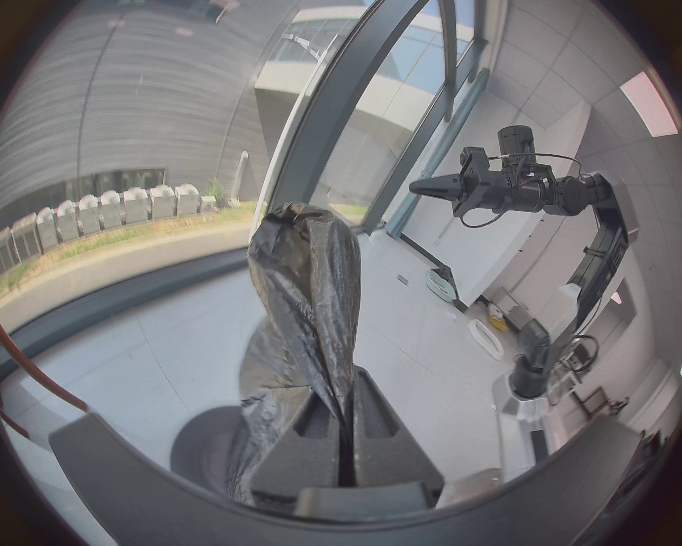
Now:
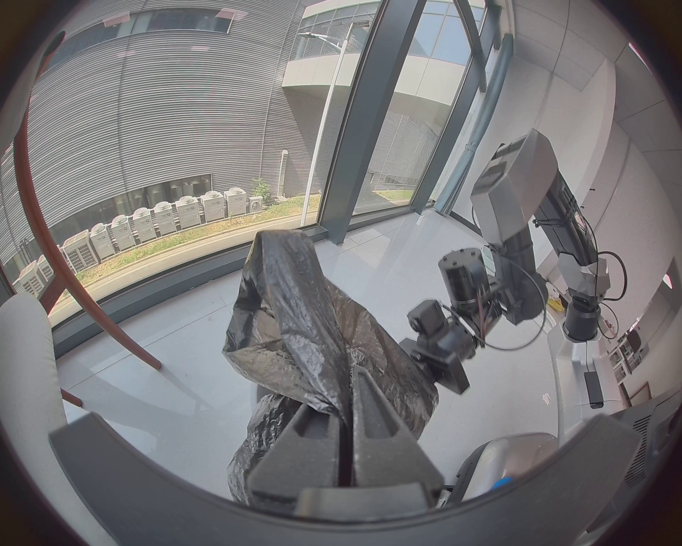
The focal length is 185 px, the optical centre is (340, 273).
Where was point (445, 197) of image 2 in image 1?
[397, 219]
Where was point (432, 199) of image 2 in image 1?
[383, 221]
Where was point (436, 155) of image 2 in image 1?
[390, 179]
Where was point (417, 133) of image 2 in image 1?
[374, 156]
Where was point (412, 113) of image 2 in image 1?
[371, 136]
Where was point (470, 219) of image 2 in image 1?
[417, 242]
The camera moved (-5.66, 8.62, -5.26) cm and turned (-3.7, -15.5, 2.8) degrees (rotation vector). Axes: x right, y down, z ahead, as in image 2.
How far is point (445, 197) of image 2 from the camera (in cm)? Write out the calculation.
Same point in image 1: (397, 219)
Lens distortion: too large to triangulate
Depth ≈ 232.1 cm
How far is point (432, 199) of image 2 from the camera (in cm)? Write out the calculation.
Same point in image 1: (383, 221)
Lens distortion: too large to triangulate
Depth ≈ 245.8 cm
